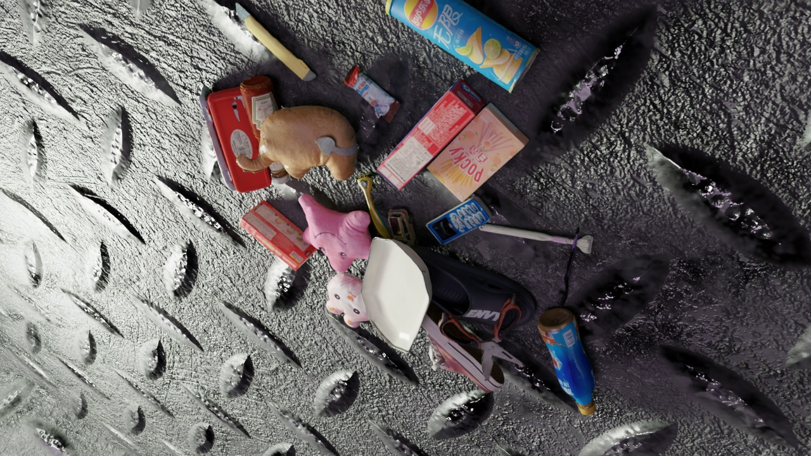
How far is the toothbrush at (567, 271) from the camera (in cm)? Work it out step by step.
Edge pixels: (577, 227), (561, 307)
Real span parallel to the image plane ≈ 13.4 cm
Span in the image = √((577 - 561)² + (307 - 227)²) = 82 px
Focal length ≈ 580 px
Depth = focal length × real span / span in the image = 580 × 13.4 / 82 = 94.8 cm
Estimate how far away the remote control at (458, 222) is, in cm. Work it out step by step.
Edge pixels: (434, 237), (486, 206)
Real span parallel to the image plane ≈ 10.4 cm
Span in the image = √((486 - 434)² + (237 - 206)²) = 61 px
Depth = focal length × real span / span in the image = 580 × 10.4 / 61 = 98.9 cm
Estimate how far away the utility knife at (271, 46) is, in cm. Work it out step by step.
Edge pixels: (235, 10), (312, 79)
Real span parallel to the image plane ≈ 17.6 cm
Span in the image = √((312 - 235)² + (79 - 10)²) = 103 px
Depth = focal length × real span / span in the image = 580 × 17.6 / 103 = 99.1 cm
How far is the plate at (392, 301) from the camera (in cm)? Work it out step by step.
Edge pixels: (397, 241), (397, 348)
Real span parallel to the image plane ≈ 19.9 cm
Span in the image = 348 - 241 = 107 px
Depth = focal length × real span / span in the image = 580 × 19.9 / 107 = 107.9 cm
